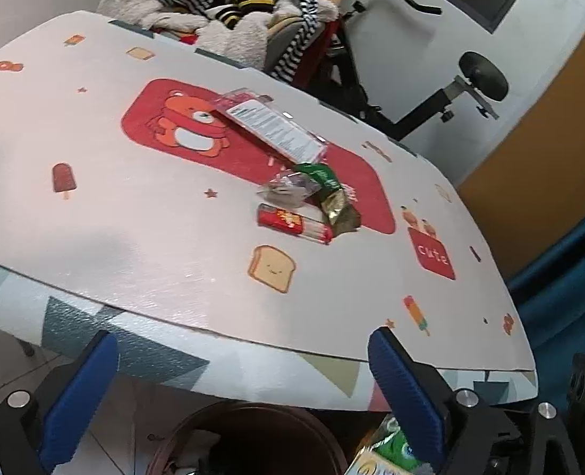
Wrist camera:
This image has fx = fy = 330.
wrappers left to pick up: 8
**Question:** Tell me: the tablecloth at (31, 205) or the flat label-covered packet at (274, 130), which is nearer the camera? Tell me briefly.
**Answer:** The nearer one is the tablecloth.

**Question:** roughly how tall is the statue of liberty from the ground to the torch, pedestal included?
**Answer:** about 93 metres

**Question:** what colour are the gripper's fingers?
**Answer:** the gripper's fingers are blue.

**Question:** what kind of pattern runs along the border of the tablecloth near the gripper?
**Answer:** dark and white checks

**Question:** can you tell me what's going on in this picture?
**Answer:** a gripper is held over a table with a printed cloth, where a few small packets and crumpled wrappers are lying.

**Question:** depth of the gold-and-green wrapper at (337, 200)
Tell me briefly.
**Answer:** Maybe 35.8 cm.

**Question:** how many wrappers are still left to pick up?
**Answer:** 8 wrappers

